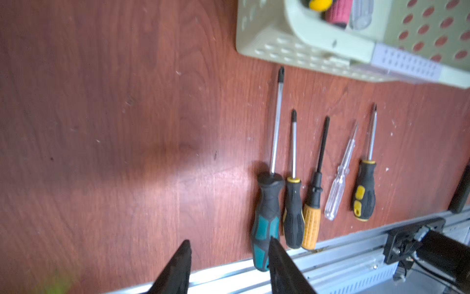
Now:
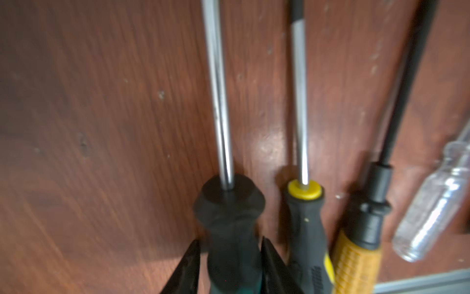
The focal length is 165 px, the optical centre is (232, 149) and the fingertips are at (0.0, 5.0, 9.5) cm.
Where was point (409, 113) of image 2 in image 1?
[325, 153]
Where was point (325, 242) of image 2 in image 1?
[301, 204]
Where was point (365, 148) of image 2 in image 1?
[312, 166]
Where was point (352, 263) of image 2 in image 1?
[310, 216]
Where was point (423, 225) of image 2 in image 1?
[334, 201]
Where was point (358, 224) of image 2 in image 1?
[311, 198]
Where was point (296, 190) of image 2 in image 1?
[291, 179]
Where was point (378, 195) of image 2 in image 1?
[318, 184]
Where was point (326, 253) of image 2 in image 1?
[301, 209]
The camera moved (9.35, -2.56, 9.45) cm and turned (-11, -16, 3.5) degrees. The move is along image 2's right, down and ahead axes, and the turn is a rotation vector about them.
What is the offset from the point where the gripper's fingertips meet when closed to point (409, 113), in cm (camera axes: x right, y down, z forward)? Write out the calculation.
In image 1: (325, 153)
Lens distortion: small
Corrected for the turn = (325, 153) rotated by (11, 16, -3.5) degrees = (401, 109)
Disparity in x = 401 − 409 = -8 px, too small to triangulate
Depth by eye ≈ 7.9 cm
Right of the camera ≈ 8.6 cm
Down from the camera ≈ -1.6 cm
From the fingertips = (right, down, depth) − fingertips = (8.6, -1.6, 7.9) − (0.0, 5.0, 9.5) = (8.6, -6.6, -1.6) cm
Between the fingers? no
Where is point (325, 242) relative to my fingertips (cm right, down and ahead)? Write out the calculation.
In image 1: (301, 204)
Lens distortion: small
Corrected for the turn = (301, 204) rotated by (11, 16, -3.5) degrees = (362, 171)
Disparity in y = 171 − 242 = -71 px
Pixels from centre = 171 − 149 = 22 px
Depth = (focal length × move down − pixels from centre × move ahead) ÷ disparity = (165 × (-2.56) − 22 × 9.45) ÷ (-71) = (-422.4 − 207.9) ÷ (-71) = -630.3 ÷ (-71) = 8.9 cm
Right of the camera ≈ 5.1 cm
Down from the camera ≈ 4.7 cm
From the fingertips = (right, down, depth) − fingertips = (5.1, 4.7, 8.9) − (0.0, 5.0, 9.5) = (5.1, -0.3, -0.6) cm
Between the fingers? no
